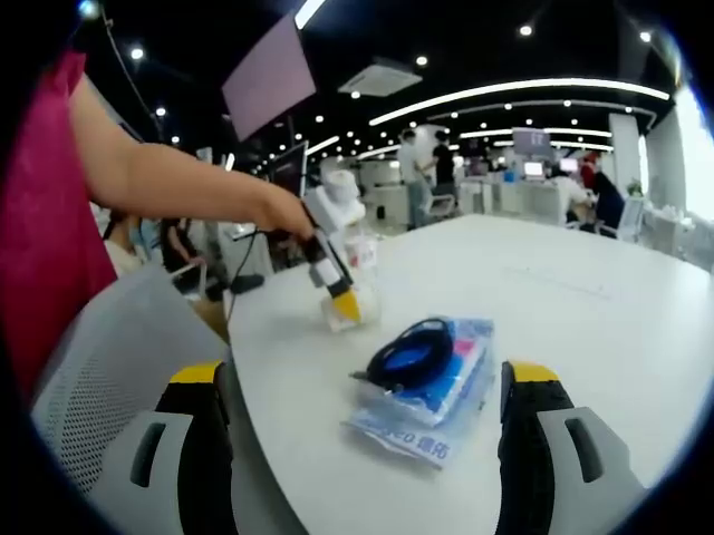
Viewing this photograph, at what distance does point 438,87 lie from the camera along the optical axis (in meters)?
3.390

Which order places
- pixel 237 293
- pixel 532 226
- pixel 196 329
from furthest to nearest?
pixel 532 226, pixel 237 293, pixel 196 329

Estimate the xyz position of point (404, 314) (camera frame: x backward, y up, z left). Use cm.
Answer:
(-38.2, -8.5, -7.1)

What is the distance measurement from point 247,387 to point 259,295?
0.301 m

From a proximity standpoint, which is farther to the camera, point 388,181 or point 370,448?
point 388,181

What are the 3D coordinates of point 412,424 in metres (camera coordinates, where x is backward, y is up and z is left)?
(-0.173, -0.144, -0.045)

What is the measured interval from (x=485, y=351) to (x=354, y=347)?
0.178 m

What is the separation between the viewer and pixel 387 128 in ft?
16.211

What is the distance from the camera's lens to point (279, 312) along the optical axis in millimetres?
439

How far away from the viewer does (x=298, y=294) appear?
505 millimetres

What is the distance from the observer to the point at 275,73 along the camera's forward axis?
0.569 meters

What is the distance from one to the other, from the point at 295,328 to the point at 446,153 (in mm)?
3230

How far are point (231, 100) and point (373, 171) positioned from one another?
4.510 m

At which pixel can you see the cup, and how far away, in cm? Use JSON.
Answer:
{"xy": [335, 314], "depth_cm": 33.5}

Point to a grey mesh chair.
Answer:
(100, 368)

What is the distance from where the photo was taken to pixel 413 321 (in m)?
0.360

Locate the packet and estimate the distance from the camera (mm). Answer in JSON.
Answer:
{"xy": [441, 396], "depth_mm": 191}

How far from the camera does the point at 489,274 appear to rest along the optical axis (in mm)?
472

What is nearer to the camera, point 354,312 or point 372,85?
point 354,312

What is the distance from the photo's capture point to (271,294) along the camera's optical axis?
525 millimetres
